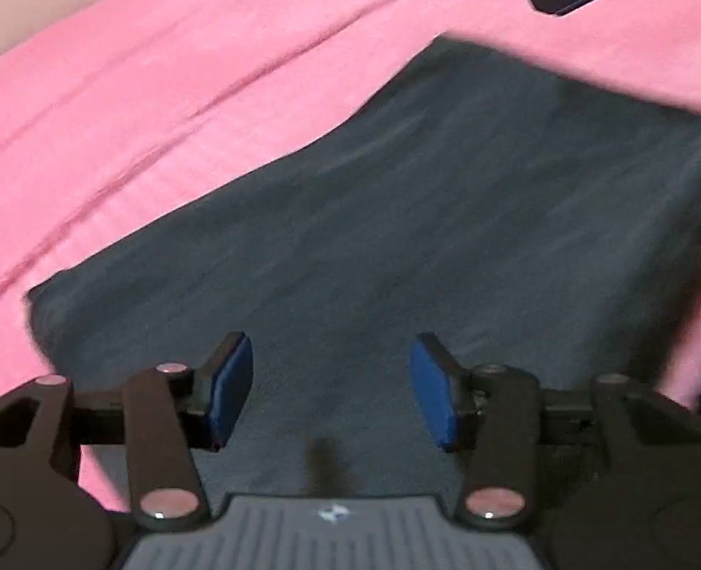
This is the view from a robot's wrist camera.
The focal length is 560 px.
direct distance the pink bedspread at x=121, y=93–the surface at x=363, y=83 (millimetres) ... 360
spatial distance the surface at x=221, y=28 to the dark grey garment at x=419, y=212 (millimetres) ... 611
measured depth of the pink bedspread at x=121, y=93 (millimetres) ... 672
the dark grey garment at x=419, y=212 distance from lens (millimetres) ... 291
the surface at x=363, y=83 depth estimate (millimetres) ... 508
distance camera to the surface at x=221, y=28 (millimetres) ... 752
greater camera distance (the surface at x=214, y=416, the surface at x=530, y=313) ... surface at x=530, y=313
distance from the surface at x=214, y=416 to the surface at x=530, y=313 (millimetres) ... 160
